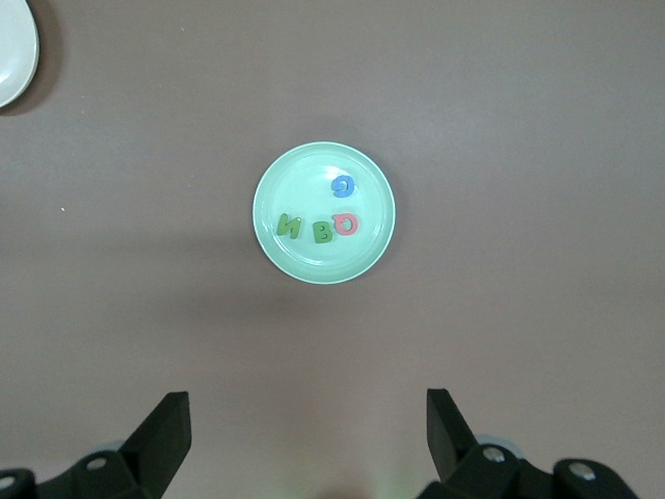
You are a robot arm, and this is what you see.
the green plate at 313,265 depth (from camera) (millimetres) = 586
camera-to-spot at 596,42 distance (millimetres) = 532
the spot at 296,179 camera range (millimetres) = 571
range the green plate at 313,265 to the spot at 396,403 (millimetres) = 259
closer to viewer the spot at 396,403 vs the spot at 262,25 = spot at 262,25
